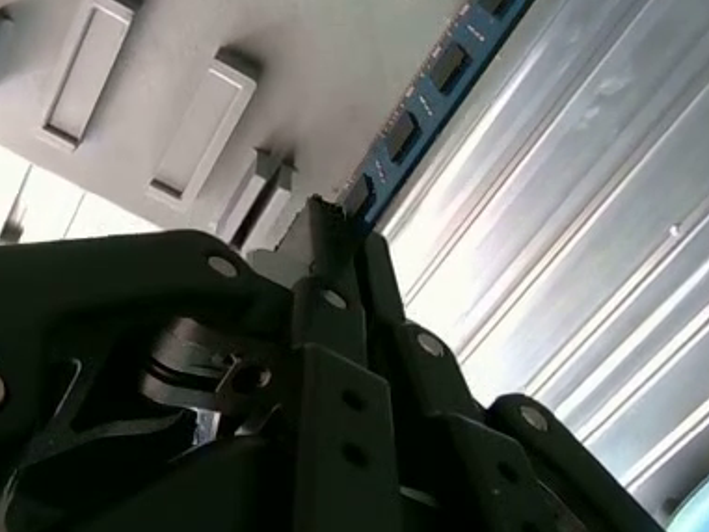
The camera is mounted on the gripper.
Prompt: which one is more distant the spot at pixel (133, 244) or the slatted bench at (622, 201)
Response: The slatted bench at (622, 201)

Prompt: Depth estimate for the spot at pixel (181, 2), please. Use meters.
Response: 0.254 meters

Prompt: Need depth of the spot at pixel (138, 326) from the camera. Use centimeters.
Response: 10.2 centimeters

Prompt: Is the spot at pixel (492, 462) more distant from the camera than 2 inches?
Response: Yes

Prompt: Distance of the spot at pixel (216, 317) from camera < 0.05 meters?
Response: No

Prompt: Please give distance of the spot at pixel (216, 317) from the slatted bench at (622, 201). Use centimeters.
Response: 23.4 centimeters

